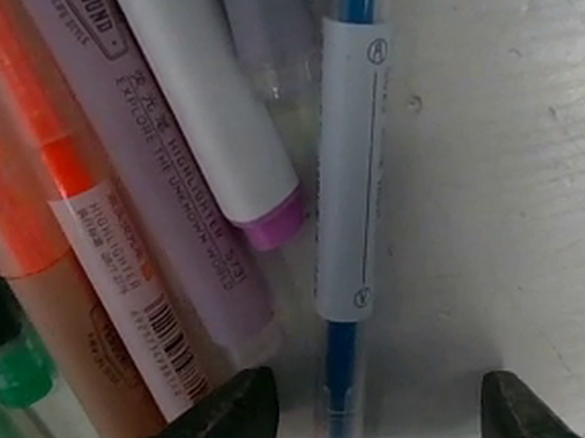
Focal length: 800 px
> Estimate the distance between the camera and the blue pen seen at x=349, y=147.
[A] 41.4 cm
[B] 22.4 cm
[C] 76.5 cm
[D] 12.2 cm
D
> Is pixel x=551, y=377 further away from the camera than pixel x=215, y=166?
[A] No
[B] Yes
B
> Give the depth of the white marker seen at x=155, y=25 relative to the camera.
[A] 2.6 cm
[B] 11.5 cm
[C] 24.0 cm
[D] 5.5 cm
B
